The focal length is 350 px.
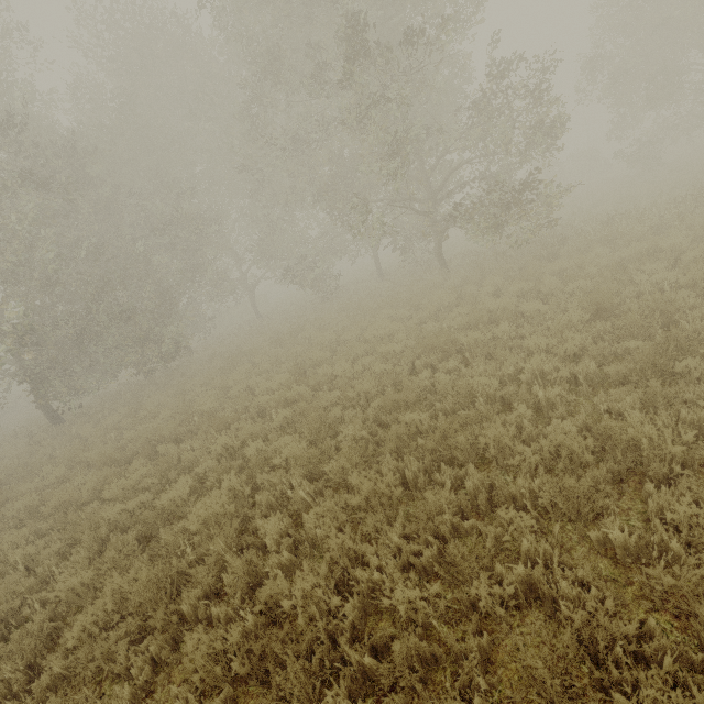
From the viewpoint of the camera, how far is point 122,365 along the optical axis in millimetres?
16234

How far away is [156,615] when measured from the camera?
4207 millimetres

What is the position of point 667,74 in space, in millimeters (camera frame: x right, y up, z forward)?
(14871, 13106, 16609)

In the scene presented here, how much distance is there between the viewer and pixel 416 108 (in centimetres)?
1572

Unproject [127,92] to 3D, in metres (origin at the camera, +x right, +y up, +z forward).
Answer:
(-11.06, 12.74, 17.31)

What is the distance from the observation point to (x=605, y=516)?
10.9 feet

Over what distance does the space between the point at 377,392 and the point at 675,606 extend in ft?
17.6

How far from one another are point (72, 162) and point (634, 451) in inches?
745

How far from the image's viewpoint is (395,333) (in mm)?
10555

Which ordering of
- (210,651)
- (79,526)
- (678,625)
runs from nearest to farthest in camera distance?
1. (678,625)
2. (210,651)
3. (79,526)

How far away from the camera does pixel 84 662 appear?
3916mm

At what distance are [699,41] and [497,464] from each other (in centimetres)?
2238

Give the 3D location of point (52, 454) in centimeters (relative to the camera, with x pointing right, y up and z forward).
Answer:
(-1120, -384, 1315)

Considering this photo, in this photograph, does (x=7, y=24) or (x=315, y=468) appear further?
(x=7, y=24)

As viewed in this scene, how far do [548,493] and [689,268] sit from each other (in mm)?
7212

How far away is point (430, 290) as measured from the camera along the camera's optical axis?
1410cm

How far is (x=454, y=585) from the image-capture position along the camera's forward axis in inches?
137

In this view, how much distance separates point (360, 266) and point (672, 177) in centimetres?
2408

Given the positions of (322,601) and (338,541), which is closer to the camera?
(322,601)

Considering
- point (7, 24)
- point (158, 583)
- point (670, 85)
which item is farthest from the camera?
point (670, 85)

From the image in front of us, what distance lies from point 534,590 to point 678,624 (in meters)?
0.96

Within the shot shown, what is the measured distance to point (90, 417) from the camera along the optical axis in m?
14.6

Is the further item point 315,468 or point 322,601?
point 315,468
